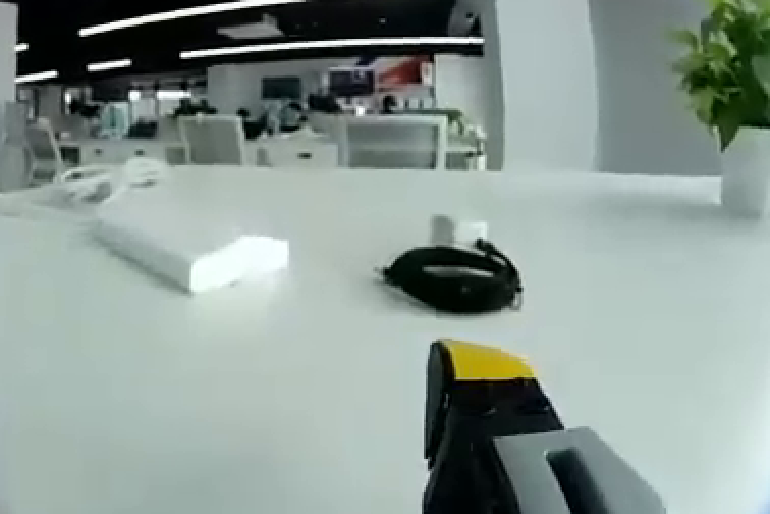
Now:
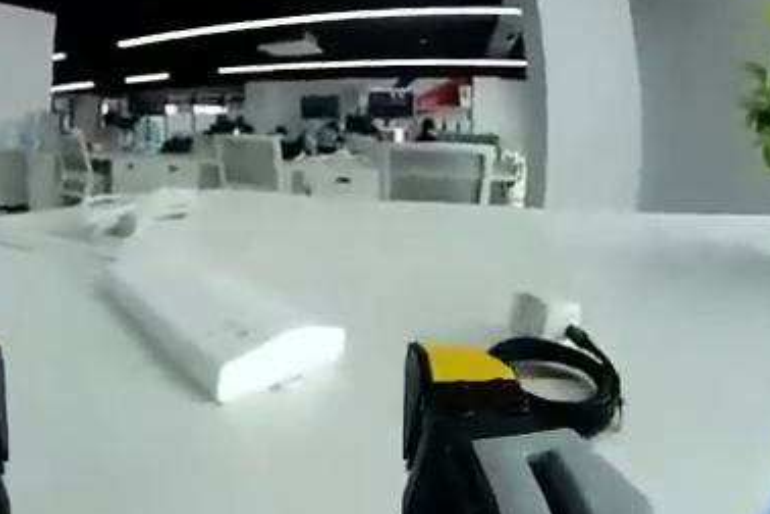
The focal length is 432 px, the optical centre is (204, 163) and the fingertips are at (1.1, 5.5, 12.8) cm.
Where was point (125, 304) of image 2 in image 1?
[110, 244]
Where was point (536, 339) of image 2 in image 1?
[448, 248]
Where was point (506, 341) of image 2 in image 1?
[420, 249]
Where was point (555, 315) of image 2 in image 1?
[462, 228]
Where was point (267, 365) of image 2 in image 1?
[229, 265]
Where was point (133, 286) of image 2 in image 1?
[117, 228]
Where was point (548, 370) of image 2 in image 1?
[461, 273]
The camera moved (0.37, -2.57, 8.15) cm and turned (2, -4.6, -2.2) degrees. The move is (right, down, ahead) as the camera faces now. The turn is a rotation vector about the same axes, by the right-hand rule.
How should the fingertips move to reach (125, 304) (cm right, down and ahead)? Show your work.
Same point in image 1: (110, 244)
Lens distortion: too large to triangulate
Depth by eye ≈ 33.8 cm
Right of the camera ≈ -6.5 cm
Down from the camera ≈ 11.7 cm
From the fingertips = (right, down, depth) - fingertips = (-6.5, 11.7, 33.8) - (1.1, 5.5, 12.8) = (-7.6, 6.2, 21.0) cm
Would the fingertips close on that exact spot? no
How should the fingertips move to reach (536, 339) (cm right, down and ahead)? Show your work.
Same point in image 1: (448, 248)
Lens distortion: too large to triangulate
Depth by eye ≈ 19.0 cm
Right of the camera ≈ 20.4 cm
Down from the camera ≈ 10.8 cm
From the fingertips = (right, down, depth) - fingertips = (20.4, 10.8, 19.0) - (1.1, 5.5, 12.8) = (19.3, 5.3, 6.2) cm
Would the fingertips close on that exact spot? no
